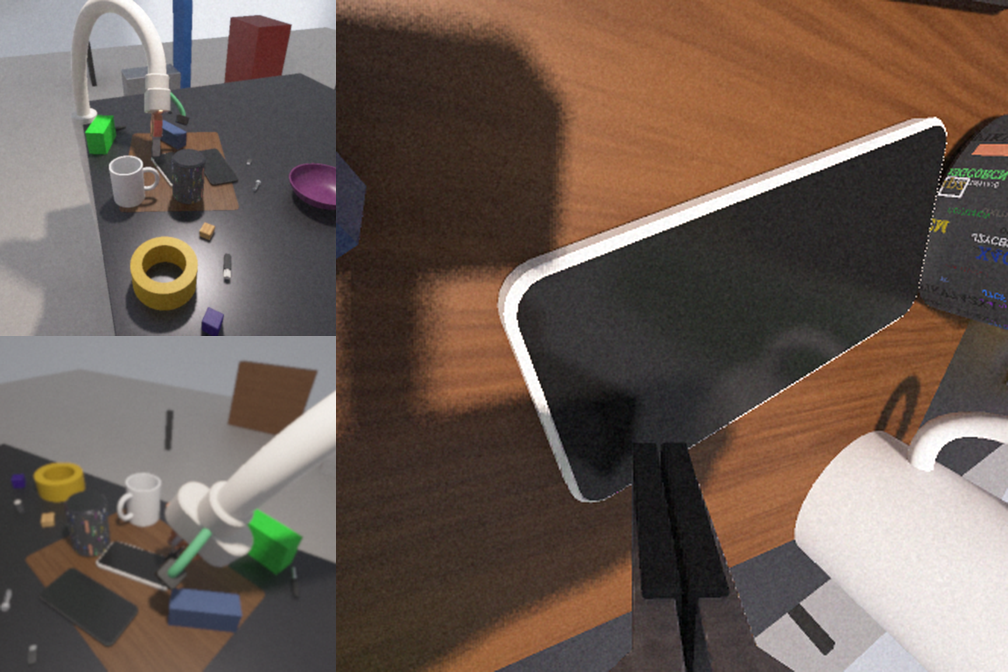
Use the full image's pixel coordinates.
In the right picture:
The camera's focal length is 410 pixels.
L/R of the mug at pixel 963,555 w.r.t. gripper - Right.
required vertical end effector shift to the mug at pixel 963,555, wrist frame - 5.4 cm down.
the mug at pixel 963,555 depth from viewpoint - 14.8 cm.
